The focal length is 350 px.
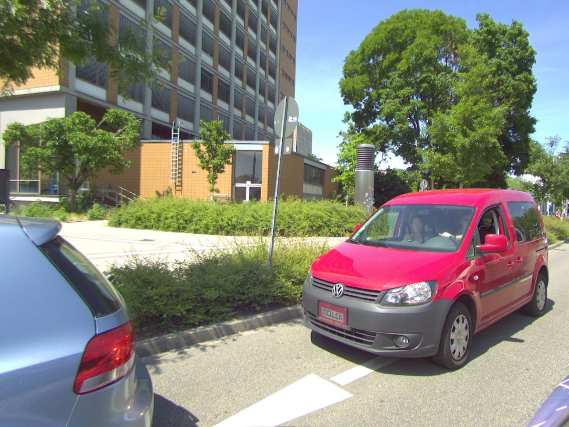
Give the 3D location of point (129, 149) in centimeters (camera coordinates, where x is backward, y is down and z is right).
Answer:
(-2027, -352, -887)

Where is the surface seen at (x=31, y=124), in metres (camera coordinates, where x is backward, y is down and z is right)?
(-20.13, -4.86, -14.37)

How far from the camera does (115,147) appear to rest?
833 inches

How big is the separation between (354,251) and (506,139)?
33119mm

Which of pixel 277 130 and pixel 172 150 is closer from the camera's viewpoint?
pixel 277 130

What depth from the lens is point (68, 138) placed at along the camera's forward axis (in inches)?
748

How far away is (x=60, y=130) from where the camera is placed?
20.1m

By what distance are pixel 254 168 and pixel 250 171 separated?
769 mm

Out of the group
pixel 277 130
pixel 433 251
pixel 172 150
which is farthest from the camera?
pixel 172 150

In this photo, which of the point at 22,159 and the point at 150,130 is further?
the point at 150,130

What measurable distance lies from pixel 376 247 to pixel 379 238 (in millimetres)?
532

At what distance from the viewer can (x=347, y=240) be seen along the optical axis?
4.69 m

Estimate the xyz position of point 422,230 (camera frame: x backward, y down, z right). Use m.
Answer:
(-6.06, 0.28, 2.38)

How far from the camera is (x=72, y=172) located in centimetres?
2473

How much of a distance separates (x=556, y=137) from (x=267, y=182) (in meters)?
16.1

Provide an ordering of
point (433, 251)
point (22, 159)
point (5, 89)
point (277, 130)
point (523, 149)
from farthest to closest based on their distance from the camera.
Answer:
point (523, 149)
point (22, 159)
point (277, 130)
point (5, 89)
point (433, 251)

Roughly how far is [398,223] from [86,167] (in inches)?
890

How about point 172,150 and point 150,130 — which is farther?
point 150,130

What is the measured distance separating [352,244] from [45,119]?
849 inches

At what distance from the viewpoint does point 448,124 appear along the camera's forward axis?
1035 cm

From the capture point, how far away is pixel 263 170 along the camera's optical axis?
22.4 meters

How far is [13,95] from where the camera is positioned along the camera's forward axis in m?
4.18

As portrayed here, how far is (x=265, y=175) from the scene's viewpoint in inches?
882
